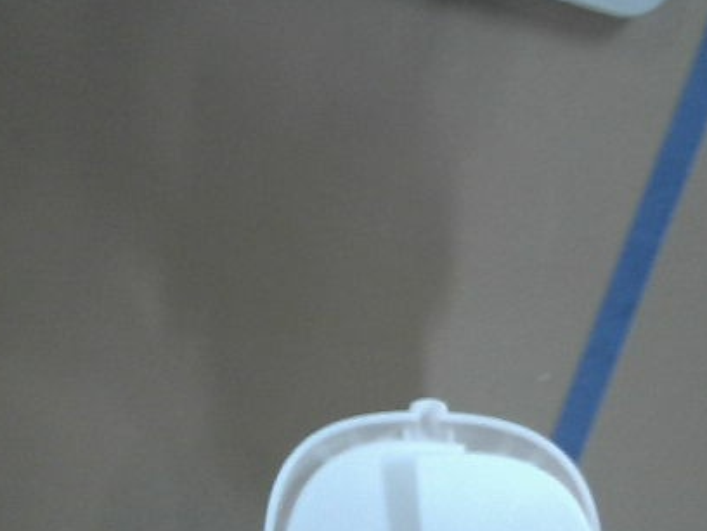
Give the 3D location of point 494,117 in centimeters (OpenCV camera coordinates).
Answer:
(3.5, -3.7, 20.0)

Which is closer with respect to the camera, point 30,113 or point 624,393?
point 30,113

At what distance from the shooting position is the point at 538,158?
20.3 centimetres

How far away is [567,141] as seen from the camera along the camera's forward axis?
20.2cm

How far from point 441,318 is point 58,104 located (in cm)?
10.8

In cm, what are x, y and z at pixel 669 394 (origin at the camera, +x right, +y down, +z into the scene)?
(8.5, 3.5, 21.5)

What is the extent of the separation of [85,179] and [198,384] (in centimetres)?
5.9

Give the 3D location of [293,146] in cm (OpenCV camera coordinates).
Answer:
(-1.5, -2.9, 19.9)

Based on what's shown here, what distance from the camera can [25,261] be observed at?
20.0 cm

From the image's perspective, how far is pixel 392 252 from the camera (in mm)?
205

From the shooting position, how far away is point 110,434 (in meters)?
0.210

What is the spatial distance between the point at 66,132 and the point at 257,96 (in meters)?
0.047

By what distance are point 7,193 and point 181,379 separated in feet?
0.205

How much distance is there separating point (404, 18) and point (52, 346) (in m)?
0.120

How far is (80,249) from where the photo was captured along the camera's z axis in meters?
0.201

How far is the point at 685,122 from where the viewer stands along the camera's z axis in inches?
8.00

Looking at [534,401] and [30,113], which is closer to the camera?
[30,113]

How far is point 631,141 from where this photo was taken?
0.203m

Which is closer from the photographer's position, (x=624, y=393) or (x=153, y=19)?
(x=153, y=19)

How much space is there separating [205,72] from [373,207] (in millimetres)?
53

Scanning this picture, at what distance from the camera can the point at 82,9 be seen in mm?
189
